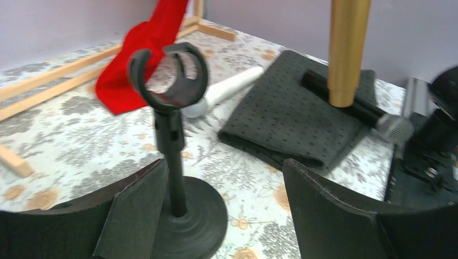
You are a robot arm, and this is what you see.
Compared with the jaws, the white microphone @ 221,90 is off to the left.
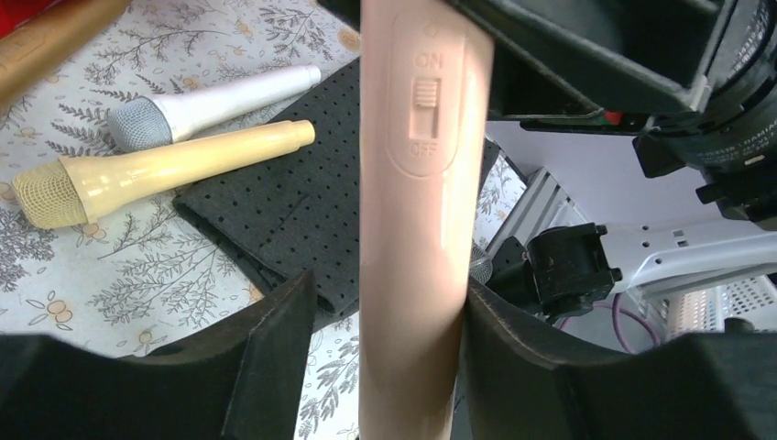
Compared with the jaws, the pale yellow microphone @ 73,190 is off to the left.
